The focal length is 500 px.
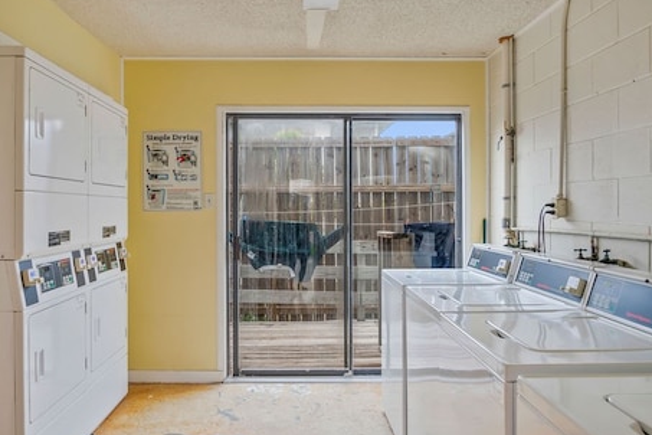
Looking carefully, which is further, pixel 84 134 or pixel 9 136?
pixel 84 134

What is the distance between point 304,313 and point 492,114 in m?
2.02

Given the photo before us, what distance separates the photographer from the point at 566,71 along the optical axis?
2.51m

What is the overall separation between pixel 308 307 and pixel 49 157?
2.21 m

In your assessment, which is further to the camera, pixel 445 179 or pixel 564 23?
pixel 445 179

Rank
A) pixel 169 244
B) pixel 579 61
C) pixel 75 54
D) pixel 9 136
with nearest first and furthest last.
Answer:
pixel 9 136, pixel 579 61, pixel 75 54, pixel 169 244

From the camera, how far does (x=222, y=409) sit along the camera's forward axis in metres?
3.20

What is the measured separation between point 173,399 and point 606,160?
9.50 feet

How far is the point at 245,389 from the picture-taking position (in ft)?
11.5

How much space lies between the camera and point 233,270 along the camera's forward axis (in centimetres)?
375

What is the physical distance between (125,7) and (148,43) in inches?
25.3

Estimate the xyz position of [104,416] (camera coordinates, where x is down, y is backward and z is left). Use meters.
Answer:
(1.16, -2.96, 1.30)

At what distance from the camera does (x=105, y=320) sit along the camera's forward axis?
9.59 feet

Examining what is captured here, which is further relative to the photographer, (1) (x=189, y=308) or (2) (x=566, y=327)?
(1) (x=189, y=308)

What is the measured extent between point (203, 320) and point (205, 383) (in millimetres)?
440

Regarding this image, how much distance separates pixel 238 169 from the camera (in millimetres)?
3695

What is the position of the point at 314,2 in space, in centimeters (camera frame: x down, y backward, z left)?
(-109, -245, 6)

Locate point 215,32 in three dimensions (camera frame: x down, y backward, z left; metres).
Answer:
(-1.16, -3.02, 0.69)

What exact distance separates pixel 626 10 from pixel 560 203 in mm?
938

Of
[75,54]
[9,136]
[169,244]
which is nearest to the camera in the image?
[9,136]

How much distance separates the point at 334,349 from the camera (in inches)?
151

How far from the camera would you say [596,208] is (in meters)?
2.32

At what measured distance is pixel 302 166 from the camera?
147 inches
